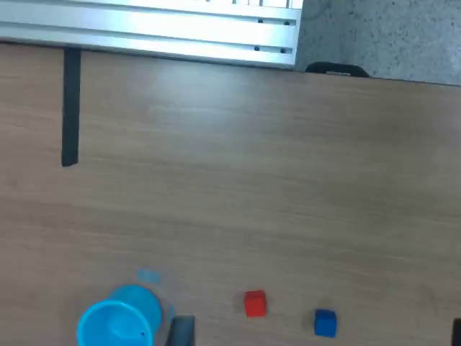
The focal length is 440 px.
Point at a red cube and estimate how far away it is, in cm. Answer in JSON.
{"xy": [253, 303], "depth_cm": 58.4}
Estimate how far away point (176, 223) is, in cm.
60.5
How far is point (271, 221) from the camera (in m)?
0.59
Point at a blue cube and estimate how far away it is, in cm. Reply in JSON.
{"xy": [325, 322], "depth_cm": 57.5}
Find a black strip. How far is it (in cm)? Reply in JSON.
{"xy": [70, 108], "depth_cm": 59.4}
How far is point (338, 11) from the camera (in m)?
1.17
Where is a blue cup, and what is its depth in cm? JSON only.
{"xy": [119, 321], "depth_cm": 63.2}
